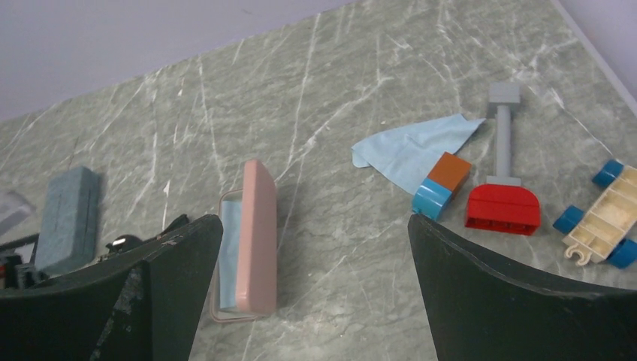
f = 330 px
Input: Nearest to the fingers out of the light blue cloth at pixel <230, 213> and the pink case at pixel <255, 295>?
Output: pink case
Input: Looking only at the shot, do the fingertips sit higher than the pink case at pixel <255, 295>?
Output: yes
